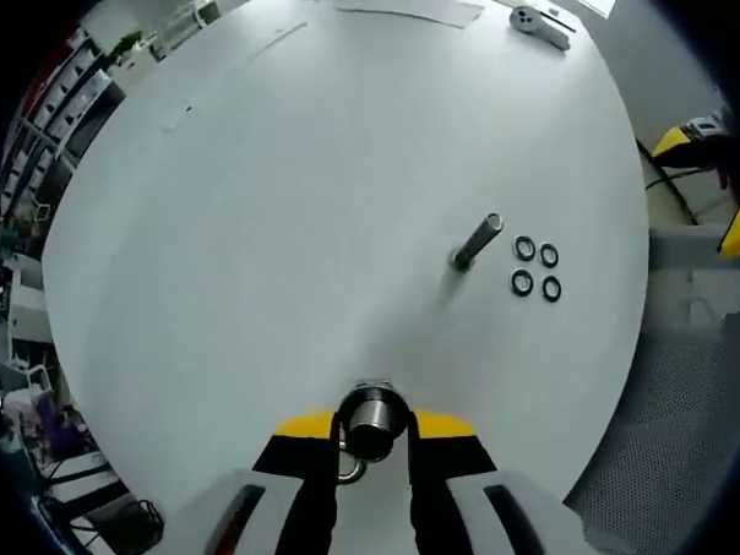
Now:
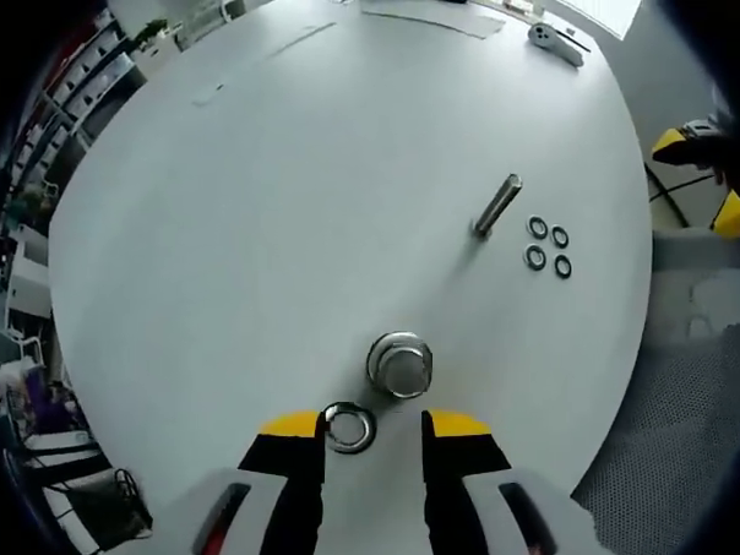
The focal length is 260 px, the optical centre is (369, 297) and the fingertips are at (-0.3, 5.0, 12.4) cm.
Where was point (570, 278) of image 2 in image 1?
[559, 301]
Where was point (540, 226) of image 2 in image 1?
[528, 245]
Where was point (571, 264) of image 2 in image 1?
[561, 284]
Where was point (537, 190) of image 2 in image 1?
[522, 207]
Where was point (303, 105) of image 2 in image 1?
[278, 118]
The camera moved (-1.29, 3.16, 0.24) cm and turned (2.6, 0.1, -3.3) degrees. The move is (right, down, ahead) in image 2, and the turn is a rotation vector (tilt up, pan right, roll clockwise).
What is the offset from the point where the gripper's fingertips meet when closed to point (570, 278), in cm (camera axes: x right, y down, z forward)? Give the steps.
Same point in image 1: (559, 301)
Lens distortion: too large to triangulate
Depth by eye ≈ 15.7 cm
Right of the camera ≈ 15.6 cm
Down from the camera ≈ -1.4 cm
From the fingertips = (right, down, depth) − fingertips = (15.6, -1.4, 15.7) − (-0.3, 5.0, 12.4) = (15.9, -6.4, 3.3) cm
Between the fingers? no
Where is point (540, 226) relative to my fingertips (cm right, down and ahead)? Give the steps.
Same point in image 1: (528, 245)
Lens distortion: too large to triangulate
Depth by eye ≈ 16.7 cm
Right of the camera ≈ 13.5 cm
Down from the camera ≈ -5.6 cm
From the fingertips = (right, down, depth) − fingertips = (13.5, -5.6, 16.7) − (-0.3, 5.0, 12.4) = (13.8, -10.6, 4.3) cm
Between the fingers? no
